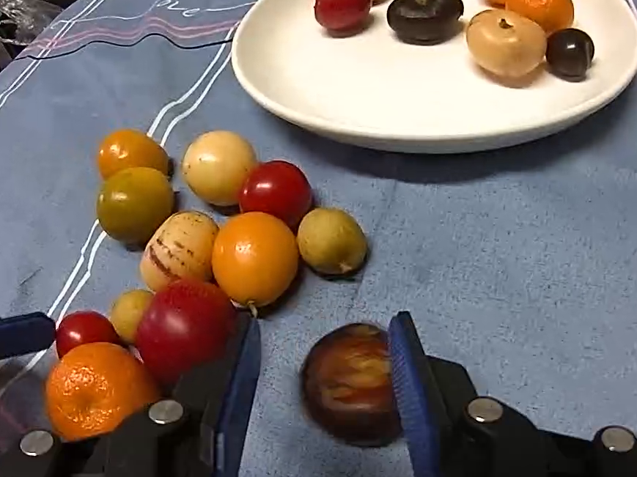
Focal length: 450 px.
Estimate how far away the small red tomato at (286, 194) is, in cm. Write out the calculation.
Physical size ≈ 3.1 cm
Opposite edges: (245, 180), (312, 203)
Size in pixels = √((312 − 245)² + (203 − 180)²) = 71 px
Distance = focal length × physical size ÷ size in pixels = 450 × 3.1 ÷ 71 = 19.6 cm
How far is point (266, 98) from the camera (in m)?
0.220
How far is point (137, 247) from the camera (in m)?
0.221
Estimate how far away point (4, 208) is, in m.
0.281
